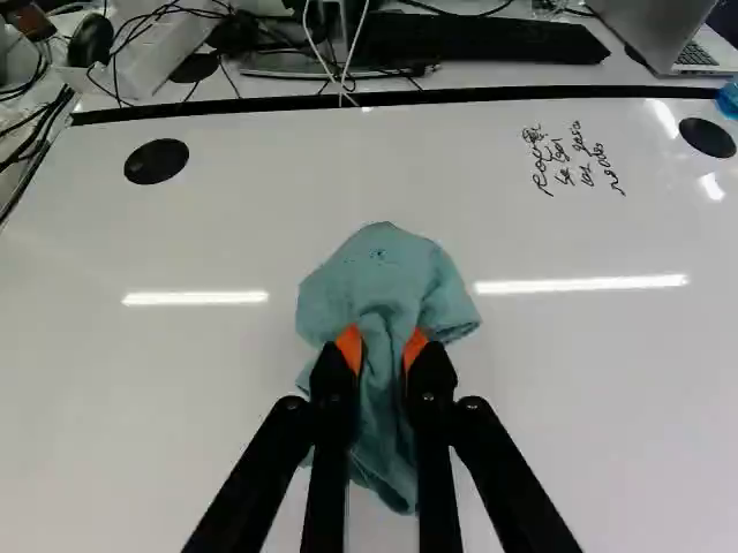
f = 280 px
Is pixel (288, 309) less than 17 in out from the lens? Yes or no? Yes.
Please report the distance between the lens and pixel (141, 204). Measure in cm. 35 cm.
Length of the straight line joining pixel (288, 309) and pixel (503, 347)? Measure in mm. 225 mm.
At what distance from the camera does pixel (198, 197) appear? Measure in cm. 36 cm.
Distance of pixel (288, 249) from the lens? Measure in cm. 32 cm.
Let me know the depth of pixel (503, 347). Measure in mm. 276 mm.
